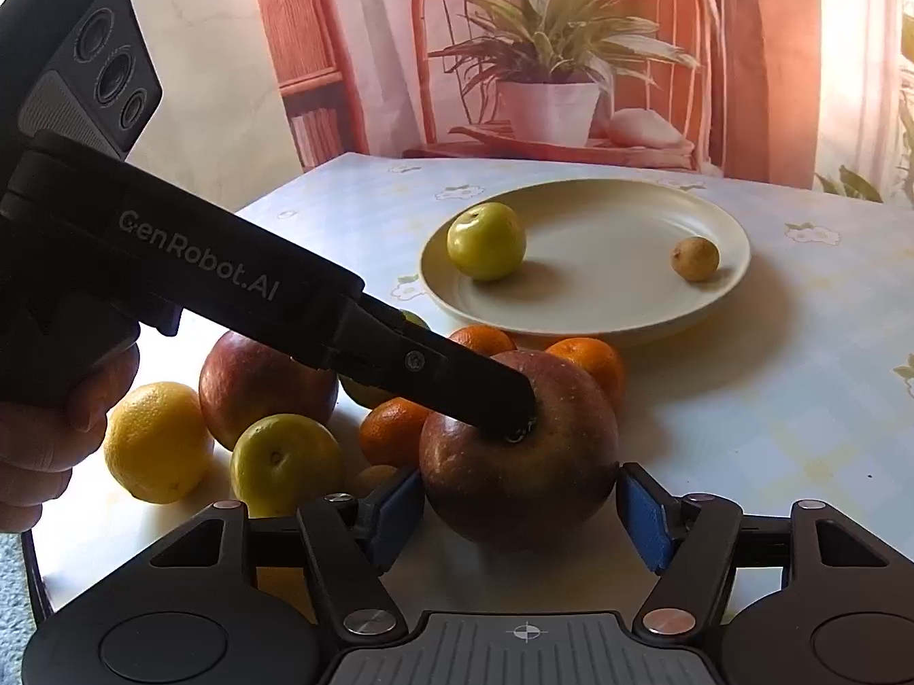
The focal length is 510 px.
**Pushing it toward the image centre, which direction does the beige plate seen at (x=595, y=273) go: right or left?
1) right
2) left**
2)

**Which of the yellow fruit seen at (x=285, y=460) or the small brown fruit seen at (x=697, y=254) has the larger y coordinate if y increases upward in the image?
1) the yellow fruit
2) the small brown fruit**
2)

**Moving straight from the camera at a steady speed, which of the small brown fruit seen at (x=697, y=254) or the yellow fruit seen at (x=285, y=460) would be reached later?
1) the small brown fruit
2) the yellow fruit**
1)

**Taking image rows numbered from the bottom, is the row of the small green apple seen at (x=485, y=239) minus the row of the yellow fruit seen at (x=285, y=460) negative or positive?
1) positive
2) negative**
1)

